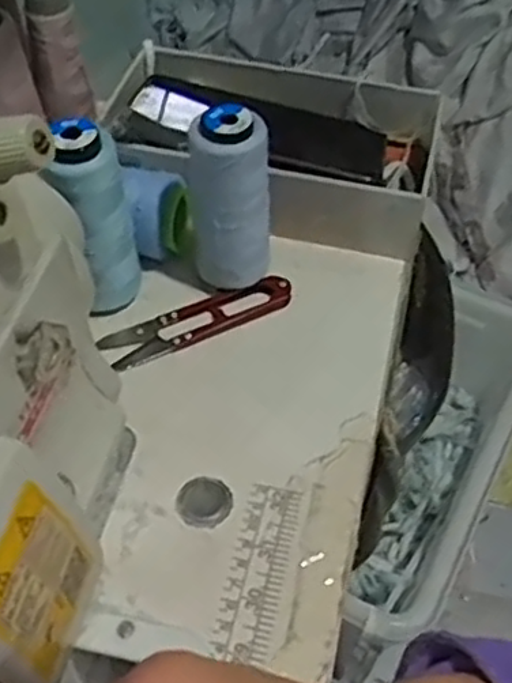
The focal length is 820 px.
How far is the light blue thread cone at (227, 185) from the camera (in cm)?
44.8
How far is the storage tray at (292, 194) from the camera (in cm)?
53.1
